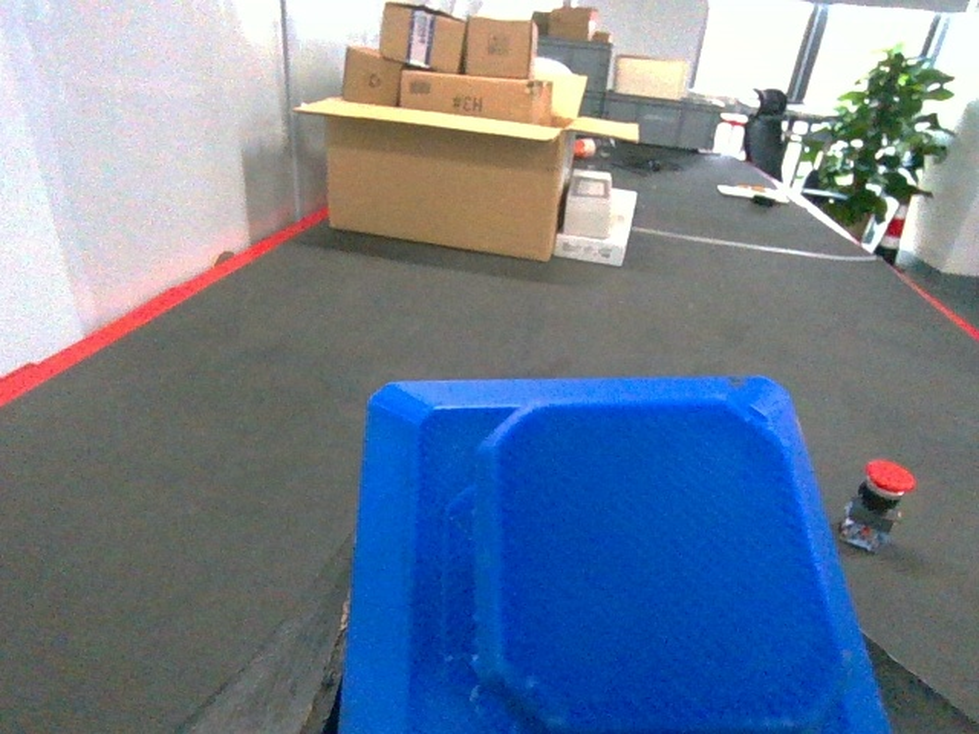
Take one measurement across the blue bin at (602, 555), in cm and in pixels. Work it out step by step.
Physical span ≈ 5.0 cm
Edges: (355, 555), (835, 555)
Span in the image = 835 − 355 = 480 px
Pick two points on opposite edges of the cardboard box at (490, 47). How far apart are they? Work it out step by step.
Physical span ≈ 13.2 cm
Edges: (465, 45), (536, 52)
Span in the image = √((536 − 465)² + (52 − 45)²) = 71 px
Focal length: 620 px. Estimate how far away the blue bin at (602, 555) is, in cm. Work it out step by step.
Depth = focal length × physical span ÷ span in the image = 620 × 5.0 ÷ 480 = 6.5 cm
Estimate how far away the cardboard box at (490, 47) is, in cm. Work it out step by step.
Depth = focal length × physical span ÷ span in the image = 620 × 13.2 ÷ 71 = 115.3 cm
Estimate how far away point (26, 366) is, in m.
0.731
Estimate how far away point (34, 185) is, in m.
0.701
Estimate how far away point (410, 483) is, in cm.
6.5
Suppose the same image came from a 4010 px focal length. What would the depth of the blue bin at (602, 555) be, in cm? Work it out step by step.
Depth = focal length × physical span ÷ span in the image = 4010 × 5.0 ÷ 480 = 41.8 cm
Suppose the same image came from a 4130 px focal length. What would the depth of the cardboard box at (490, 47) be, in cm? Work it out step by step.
Depth = focal length × physical span ÷ span in the image = 4130 × 13.2 ÷ 71 = 767.8 cm
